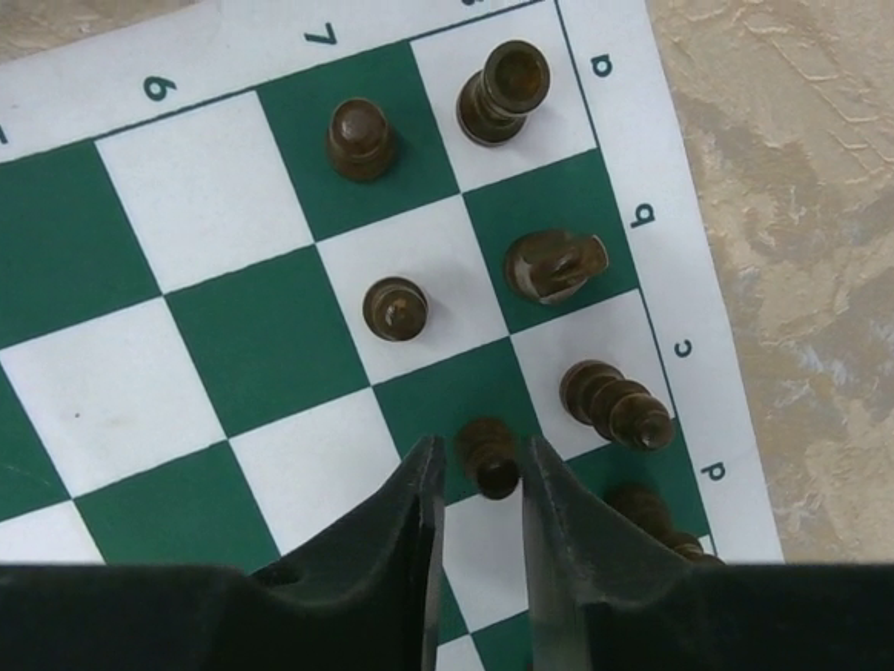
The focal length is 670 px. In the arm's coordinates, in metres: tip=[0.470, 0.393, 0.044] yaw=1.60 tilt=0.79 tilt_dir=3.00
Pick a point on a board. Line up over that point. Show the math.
Board: pixel (126, 398)
Where the gripper would land: (474, 435)
Offset right in the picture ≈ -0.081 m
Offset up in the picture ≈ 0.009 m
Picture right, in the arm's axes = (cos(yaw), sin(yaw)) = (cos(1.60), sin(1.60)) = (-0.029, 1.000)
Picture up, in the arm's axes = (-sin(yaw), cos(yaw)) = (-1.000, -0.029)
Move = offset right × picture right + offset up × picture up = -0.081 × (-0.029, 1.000) + 0.009 × (-1.000, -0.029) = (-0.007, -0.081) m
Goal = tip + move = (0.470, 0.393) + (-0.007, -0.081) = (0.463, 0.312) m
Distance to move = √((-0.007)² + (-0.081)²) = 0.081 m
Lined up before the move (within 0.02 m)? 0.081 ≥ 0.02, so no
